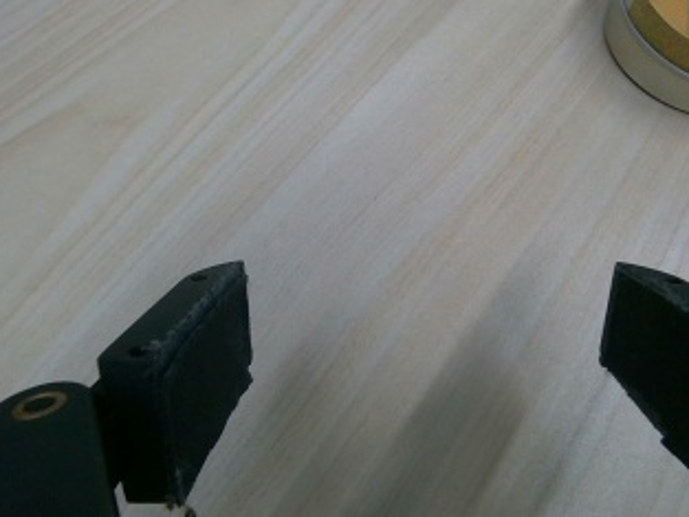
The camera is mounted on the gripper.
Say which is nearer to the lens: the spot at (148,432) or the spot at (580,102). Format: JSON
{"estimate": "spot at (148,432)"}
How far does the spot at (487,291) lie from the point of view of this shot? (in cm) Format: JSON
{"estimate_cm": 13.2}
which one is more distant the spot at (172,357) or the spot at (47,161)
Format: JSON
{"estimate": "spot at (47,161)"}
